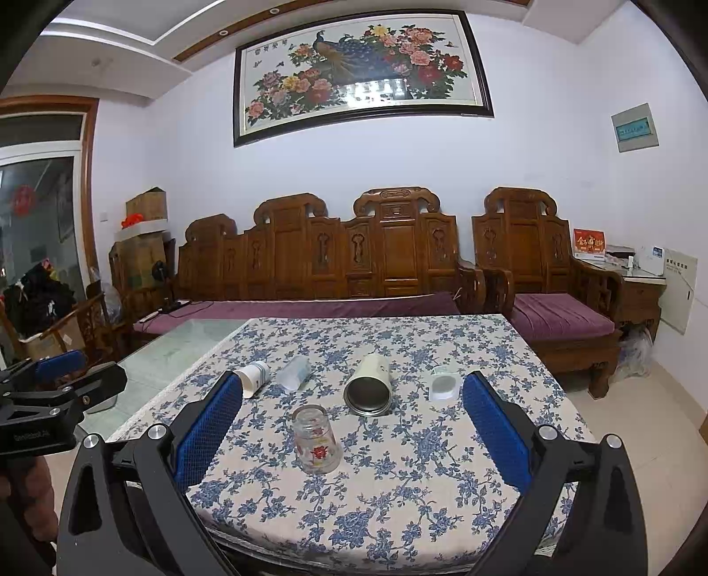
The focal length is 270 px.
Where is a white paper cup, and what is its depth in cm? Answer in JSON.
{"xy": [252, 377], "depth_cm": 56.4}
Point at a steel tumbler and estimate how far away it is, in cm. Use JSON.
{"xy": [369, 383], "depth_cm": 51.1}
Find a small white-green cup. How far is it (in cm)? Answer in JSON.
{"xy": [444, 383], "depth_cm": 50.9}
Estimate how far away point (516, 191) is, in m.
1.373
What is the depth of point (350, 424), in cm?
47.8
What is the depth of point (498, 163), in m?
1.381
